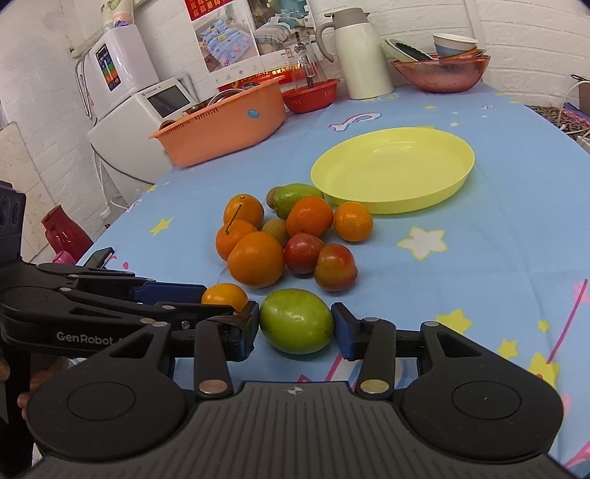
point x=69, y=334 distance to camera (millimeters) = 80
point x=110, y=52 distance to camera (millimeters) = 597
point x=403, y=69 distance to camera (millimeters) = 511
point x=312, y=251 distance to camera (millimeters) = 189
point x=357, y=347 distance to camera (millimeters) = 92
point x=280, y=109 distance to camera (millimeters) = 599
